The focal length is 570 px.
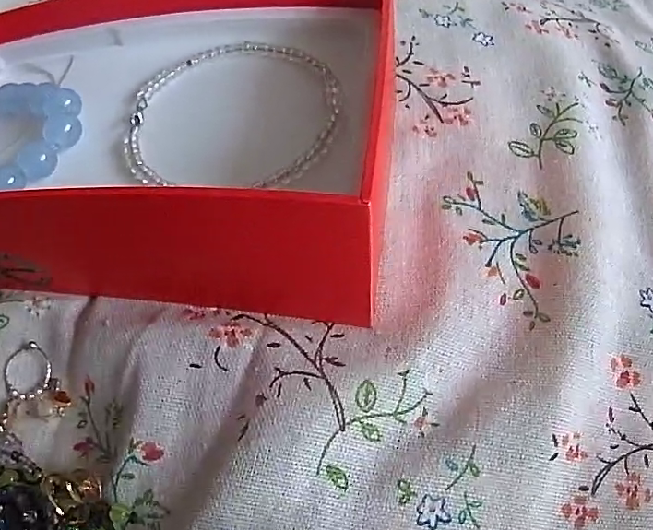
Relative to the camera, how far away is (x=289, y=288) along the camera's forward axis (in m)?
0.14

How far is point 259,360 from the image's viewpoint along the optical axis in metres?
0.15

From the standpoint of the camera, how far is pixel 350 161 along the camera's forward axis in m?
0.14

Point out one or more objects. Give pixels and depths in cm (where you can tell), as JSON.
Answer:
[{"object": "small charm chain", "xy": [30, 387]}, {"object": "thin silver bead chain", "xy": [235, 110]}, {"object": "red box", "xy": [123, 250], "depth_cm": 14.1}]

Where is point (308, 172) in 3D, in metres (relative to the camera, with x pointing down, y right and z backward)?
(-0.023, -0.004, -0.141)

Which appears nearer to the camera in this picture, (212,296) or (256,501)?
(256,501)

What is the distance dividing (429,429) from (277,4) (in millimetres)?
135

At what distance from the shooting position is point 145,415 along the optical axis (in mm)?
143

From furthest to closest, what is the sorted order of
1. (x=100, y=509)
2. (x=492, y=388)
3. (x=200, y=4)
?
(x=200, y=4), (x=492, y=388), (x=100, y=509)

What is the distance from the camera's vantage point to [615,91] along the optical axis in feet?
0.71

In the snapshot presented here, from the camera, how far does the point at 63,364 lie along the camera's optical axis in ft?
0.53

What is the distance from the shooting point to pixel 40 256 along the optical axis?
15.2 cm

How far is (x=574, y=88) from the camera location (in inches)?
8.37

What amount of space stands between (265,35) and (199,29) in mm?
22

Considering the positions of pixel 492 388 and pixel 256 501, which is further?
pixel 492 388

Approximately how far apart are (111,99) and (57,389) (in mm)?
95

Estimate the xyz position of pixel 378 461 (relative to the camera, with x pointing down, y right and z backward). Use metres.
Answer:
(0.050, 0.014, -0.140)

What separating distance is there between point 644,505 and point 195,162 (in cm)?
15.5
